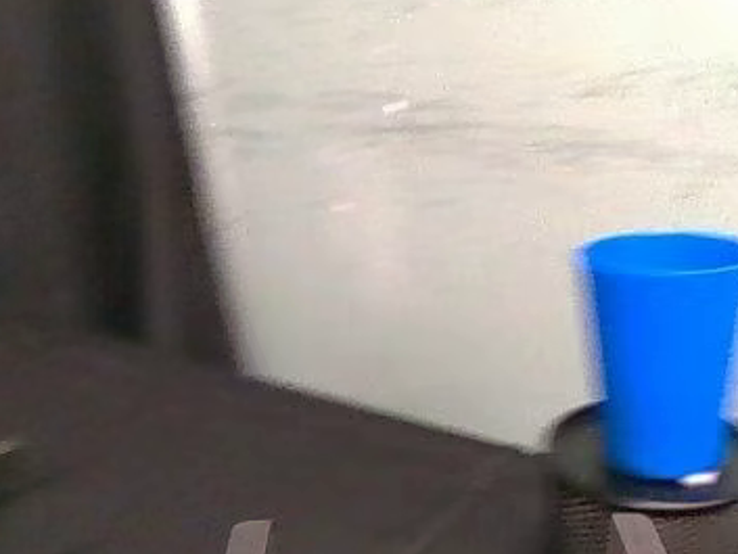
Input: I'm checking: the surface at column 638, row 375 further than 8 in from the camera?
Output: Yes
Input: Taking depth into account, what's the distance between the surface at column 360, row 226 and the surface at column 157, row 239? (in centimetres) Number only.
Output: 25.9
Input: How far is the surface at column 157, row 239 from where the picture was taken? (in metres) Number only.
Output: 1.004
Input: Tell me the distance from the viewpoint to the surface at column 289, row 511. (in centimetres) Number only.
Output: 47.1
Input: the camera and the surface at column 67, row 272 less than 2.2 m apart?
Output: Yes
